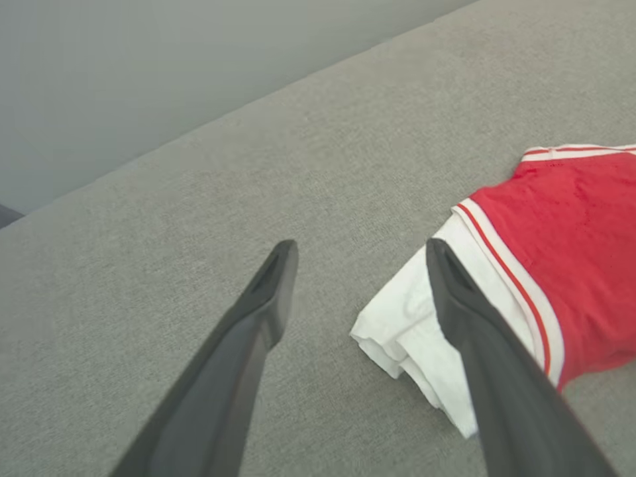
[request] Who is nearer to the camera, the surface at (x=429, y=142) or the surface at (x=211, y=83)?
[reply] The surface at (x=429, y=142) is closer to the camera.
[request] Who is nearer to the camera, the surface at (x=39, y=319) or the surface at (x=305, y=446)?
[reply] The surface at (x=305, y=446) is closer to the camera.
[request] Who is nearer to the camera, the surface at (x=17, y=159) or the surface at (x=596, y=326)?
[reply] The surface at (x=596, y=326) is closer to the camera.
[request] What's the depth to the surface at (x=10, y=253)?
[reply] Estimated at 12.0 in.
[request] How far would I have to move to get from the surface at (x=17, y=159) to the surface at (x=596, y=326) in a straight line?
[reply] Looks like 27.9 in.
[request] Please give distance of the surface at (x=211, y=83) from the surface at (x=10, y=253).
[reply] About 13.4 in, straight-line.
